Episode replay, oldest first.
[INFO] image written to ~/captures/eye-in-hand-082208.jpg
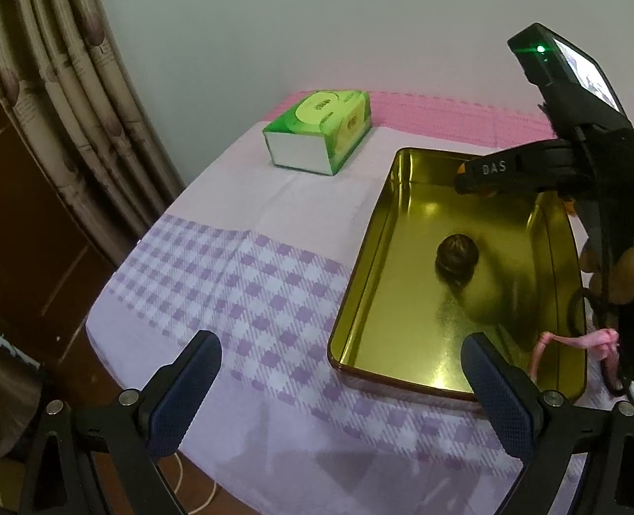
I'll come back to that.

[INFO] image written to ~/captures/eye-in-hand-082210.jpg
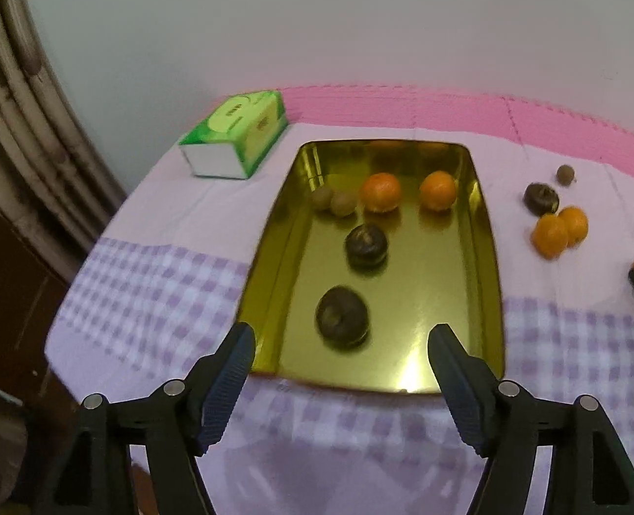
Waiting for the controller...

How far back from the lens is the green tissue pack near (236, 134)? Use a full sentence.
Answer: In camera coordinates, the green tissue pack near (236, 134) has a depth of 0.330 m.
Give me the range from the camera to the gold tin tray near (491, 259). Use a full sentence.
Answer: The distance between the lens and the gold tin tray near (491, 259) is 0.198 m.
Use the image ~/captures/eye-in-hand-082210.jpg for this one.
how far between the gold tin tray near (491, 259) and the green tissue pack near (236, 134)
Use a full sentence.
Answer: Measured in 3D, the distance from the gold tin tray near (491, 259) to the green tissue pack near (236, 134) is 0.300 m.
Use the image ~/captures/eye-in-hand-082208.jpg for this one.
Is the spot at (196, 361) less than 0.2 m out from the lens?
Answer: yes
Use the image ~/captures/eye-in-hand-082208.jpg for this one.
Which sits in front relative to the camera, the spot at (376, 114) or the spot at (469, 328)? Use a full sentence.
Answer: Looking at the spot at (376, 114) and the spot at (469, 328), what sits nearer the lens is the spot at (469, 328).
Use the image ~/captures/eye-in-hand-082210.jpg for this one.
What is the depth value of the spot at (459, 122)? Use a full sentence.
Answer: Looking through the camera, the spot at (459, 122) is about 0.372 m away.
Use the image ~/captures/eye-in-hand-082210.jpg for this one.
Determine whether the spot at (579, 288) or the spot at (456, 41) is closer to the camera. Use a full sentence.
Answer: Of the spot at (456, 41) and the spot at (579, 288), the one nearer the lens is the spot at (579, 288).
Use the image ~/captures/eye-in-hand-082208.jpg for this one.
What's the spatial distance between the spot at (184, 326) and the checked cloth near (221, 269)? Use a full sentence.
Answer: Measured in 3D, the distance from the spot at (184, 326) to the checked cloth near (221, 269) is 0.073 m.
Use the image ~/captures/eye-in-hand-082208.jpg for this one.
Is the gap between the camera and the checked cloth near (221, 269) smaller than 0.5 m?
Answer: yes
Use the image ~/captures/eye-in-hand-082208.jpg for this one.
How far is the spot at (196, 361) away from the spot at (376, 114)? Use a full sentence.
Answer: The estimated distance from the spot at (376, 114) to the spot at (196, 361) is 0.472 m.
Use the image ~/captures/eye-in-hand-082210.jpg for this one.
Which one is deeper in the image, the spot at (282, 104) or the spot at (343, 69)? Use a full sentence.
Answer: When the spot at (343, 69) and the spot at (282, 104) are compared by camera distance, the farther is the spot at (343, 69).
